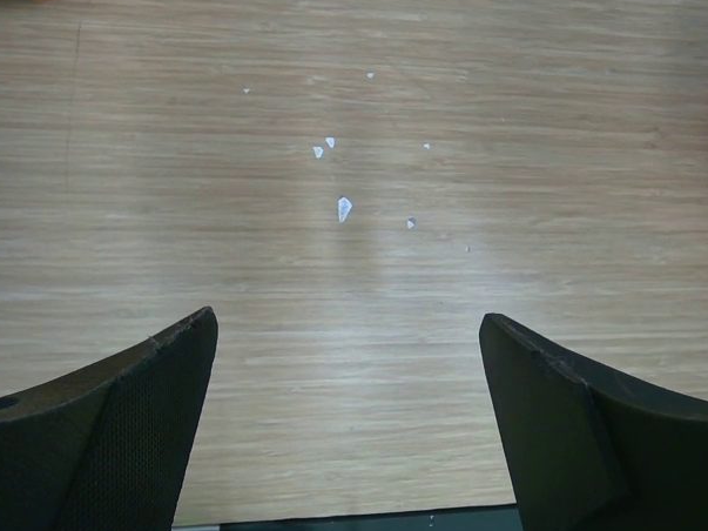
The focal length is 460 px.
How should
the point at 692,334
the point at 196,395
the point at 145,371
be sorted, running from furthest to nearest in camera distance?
the point at 692,334 → the point at 196,395 → the point at 145,371

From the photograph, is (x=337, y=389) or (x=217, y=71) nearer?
(x=217, y=71)

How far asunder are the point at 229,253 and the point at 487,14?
0.237 metres

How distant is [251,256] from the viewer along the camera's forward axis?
309mm

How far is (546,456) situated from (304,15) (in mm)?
292

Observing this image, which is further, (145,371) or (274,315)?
(274,315)

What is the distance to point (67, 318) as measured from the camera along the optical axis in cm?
30.0

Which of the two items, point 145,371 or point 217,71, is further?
point 217,71

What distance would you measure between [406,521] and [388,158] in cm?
26.4

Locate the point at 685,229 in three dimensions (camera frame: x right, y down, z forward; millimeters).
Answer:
(251, -27, 341)

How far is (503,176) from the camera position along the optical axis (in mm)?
321

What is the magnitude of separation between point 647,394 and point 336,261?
24.5 cm

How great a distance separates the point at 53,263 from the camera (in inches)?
11.64

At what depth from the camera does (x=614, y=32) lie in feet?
1.046

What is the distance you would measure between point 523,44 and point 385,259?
0.176 m

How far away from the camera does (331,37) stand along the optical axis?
0.299 m

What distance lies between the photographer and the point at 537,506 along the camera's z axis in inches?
4.14

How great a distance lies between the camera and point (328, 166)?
30.8 centimetres

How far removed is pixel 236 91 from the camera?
0.296 meters

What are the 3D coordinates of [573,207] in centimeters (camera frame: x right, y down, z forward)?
(15.9, -4.2, 32.9)

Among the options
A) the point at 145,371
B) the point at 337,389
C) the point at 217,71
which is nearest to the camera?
the point at 145,371

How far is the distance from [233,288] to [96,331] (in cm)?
9.2

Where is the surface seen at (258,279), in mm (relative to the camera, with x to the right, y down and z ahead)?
(-64, 9, 311)
